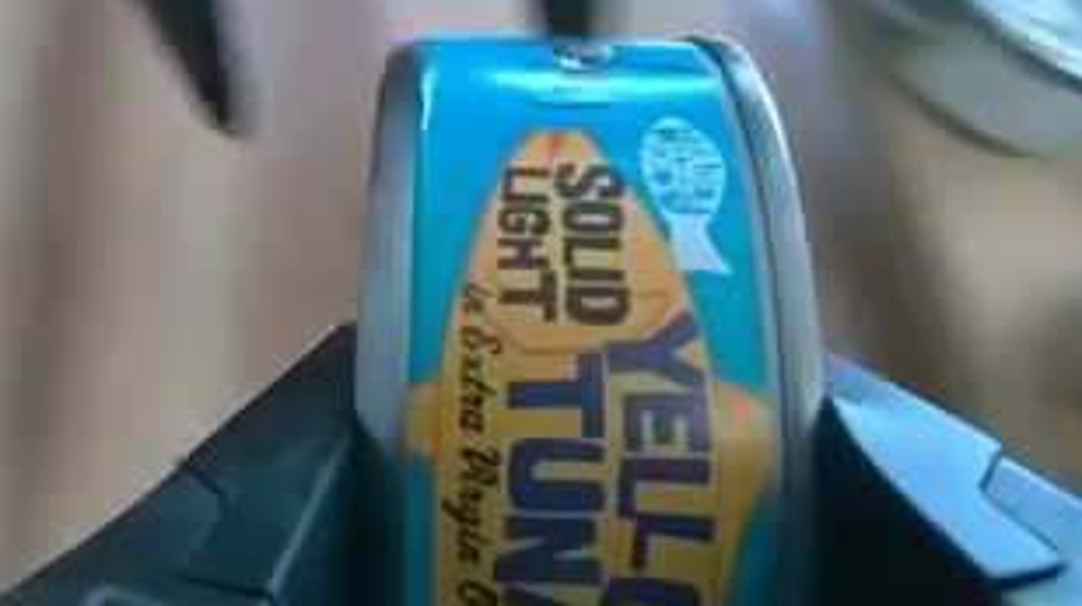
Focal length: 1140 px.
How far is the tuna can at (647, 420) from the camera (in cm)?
8.1
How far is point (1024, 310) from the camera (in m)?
0.272
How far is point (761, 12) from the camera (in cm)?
37.4
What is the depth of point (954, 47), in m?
0.281
